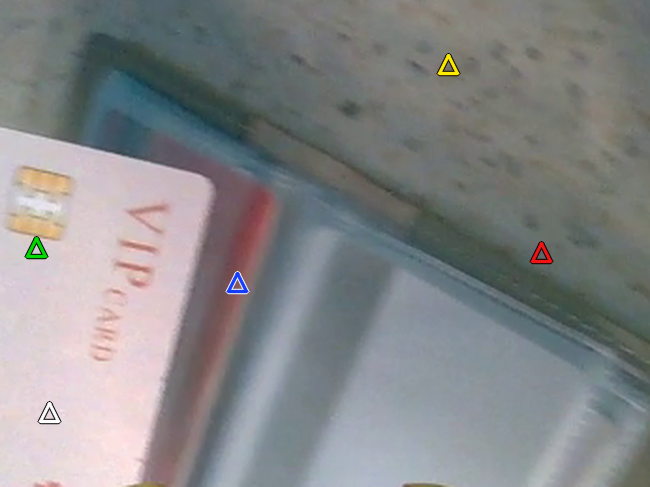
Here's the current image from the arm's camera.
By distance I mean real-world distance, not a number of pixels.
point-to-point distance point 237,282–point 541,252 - 2in
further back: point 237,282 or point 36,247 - point 237,282
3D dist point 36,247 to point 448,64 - 3in
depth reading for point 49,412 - 5in
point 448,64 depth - 5in
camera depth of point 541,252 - 5in
